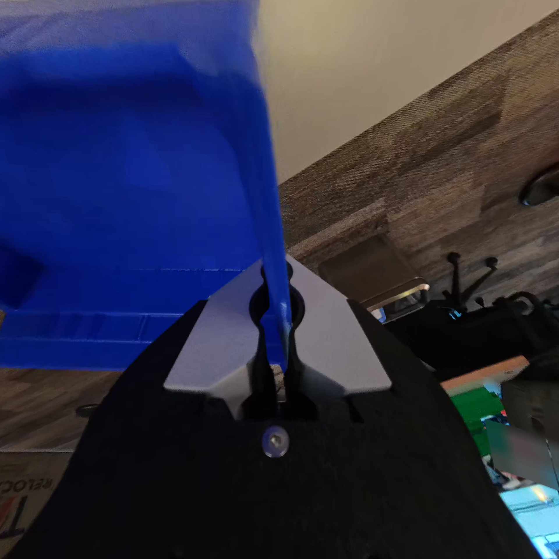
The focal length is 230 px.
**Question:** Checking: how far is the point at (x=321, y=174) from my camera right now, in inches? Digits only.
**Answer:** 38.0

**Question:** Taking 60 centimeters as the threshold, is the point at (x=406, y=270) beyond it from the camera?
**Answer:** Yes.

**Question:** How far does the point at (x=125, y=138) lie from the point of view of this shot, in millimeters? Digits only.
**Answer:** 147

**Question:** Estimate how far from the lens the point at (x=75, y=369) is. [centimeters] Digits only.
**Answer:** 21.4

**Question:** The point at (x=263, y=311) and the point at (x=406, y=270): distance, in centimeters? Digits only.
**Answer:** 113.1

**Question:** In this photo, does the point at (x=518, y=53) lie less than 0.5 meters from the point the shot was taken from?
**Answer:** No.

